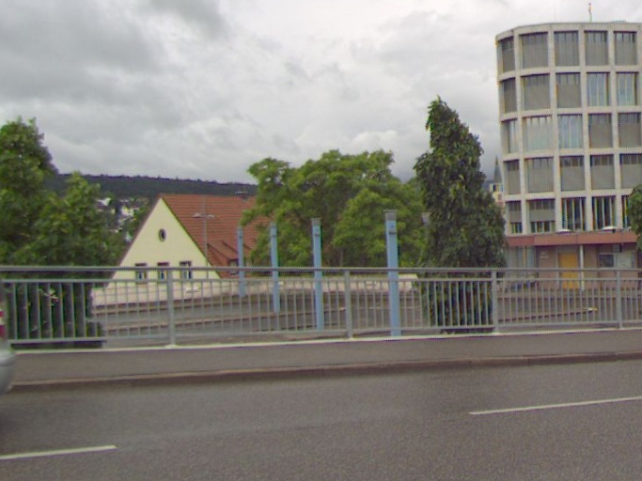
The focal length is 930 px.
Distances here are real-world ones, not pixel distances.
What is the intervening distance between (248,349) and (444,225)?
15.9ft

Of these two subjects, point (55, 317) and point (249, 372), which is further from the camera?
point (249, 372)

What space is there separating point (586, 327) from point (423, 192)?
3.41 metres

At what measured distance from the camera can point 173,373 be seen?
34.6ft

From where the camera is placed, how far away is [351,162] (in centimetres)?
5664

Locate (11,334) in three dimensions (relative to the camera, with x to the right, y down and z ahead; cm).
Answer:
(-227, 68, 764)

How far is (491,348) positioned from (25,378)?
6323mm

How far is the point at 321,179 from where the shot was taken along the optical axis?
5645cm

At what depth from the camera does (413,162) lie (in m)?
15.0

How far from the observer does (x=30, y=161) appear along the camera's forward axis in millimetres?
13424

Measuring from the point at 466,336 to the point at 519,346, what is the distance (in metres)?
1.18

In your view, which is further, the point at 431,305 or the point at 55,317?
the point at 431,305

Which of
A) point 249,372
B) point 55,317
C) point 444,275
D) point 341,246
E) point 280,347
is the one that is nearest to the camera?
point 55,317

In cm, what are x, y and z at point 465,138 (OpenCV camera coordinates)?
(243, -166, 1546)

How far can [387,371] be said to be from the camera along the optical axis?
10.8 metres

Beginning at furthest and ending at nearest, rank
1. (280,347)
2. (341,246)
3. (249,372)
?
(341,246) → (280,347) → (249,372)

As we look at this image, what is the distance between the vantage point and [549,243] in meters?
50.9

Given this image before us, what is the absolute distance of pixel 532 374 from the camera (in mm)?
10215

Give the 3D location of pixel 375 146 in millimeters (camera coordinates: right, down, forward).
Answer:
(3563, -5811, 59791)

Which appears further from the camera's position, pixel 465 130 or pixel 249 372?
pixel 465 130

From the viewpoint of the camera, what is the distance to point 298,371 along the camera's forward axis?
10.9 m

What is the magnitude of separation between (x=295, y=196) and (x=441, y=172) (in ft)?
135

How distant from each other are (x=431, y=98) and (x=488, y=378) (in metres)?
6.67
